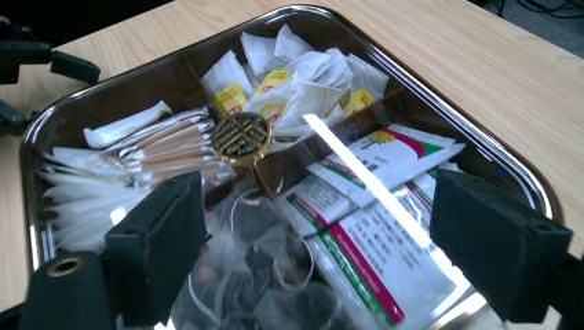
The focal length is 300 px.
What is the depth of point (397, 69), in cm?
21.2
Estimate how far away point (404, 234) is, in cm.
15.7
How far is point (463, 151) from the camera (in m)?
0.186
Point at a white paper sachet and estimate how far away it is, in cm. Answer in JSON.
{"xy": [102, 136], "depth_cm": 22.7}
